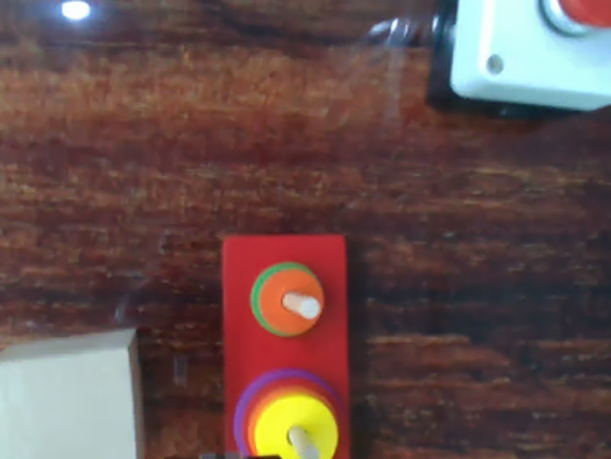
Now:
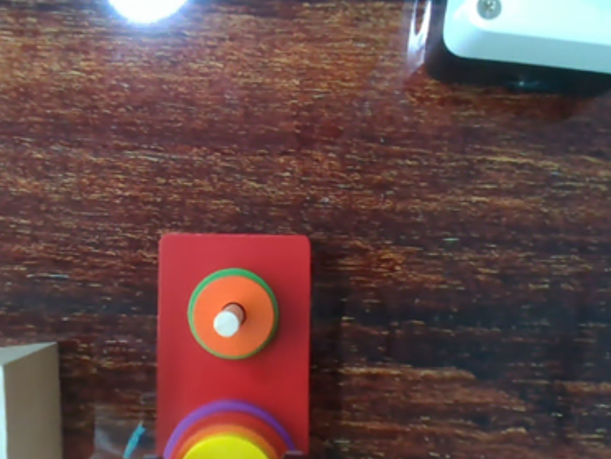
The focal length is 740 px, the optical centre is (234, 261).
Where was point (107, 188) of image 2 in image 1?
[172, 200]
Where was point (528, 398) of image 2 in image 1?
[510, 355]
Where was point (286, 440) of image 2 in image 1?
[334, 397]
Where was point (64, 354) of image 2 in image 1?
[141, 339]
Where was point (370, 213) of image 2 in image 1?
[386, 215]
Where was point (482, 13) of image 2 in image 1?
[490, 70]
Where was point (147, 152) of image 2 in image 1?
[204, 170]
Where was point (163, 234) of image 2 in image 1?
[222, 237]
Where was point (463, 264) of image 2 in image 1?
[459, 253]
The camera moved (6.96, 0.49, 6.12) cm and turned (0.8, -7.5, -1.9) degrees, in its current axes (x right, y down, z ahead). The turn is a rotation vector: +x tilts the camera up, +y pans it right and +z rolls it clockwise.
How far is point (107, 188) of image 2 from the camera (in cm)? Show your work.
Same point in image 1: (172, 200)
Lens distortion: small
Corrected for the turn = (172, 200) rotated by (-0.8, 7.5, 1.9) degrees = (271, 210)
Parallax in x = 271 - 107 = 164 px
Pixels from centre = 271 - 234 = 37 px
Depth = (focal length * move right - pixels from centre * move ahead) / parallax = (740 * 6.96 - 37 * 6.12) / 164 = (5150.4 - 226.44) / 164 = 4923.96 / 164 = 30.0 cm
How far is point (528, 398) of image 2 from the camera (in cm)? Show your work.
Same point in image 1: (510, 355)
Lens distortion: small
Corrected for the turn = (510, 355) rotated by (-0.8, 7.5, 1.9) degrees = (624, 383)
Parallax in x = 624 - 528 = 96 px
Pixels from centre = 624 - 234 = 390 px
Depth = (focal length * move right - pixels from centre * move ahead) / parallax = (740 * 6.96 - 390 * 6.12) / 96 = (5150.4 - 2386.8) / 96 = 2763.6 / 96 = 28.8 cm
